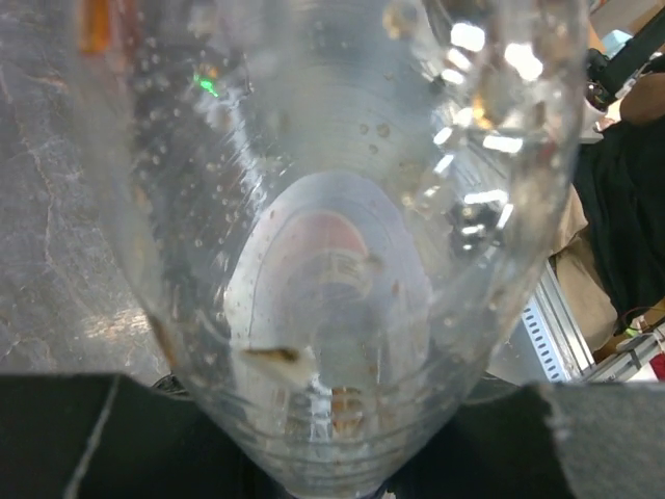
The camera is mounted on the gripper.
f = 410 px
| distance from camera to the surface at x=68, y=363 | 12.3 in |
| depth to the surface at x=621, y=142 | 31.5 in |
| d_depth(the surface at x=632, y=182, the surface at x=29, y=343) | 17.9 in |
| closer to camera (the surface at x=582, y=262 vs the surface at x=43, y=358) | the surface at x=43, y=358 |
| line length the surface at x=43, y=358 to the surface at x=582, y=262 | 32.5 in |
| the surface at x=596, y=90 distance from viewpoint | 30.3 in |
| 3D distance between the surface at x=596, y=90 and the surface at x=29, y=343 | 37.1 in |
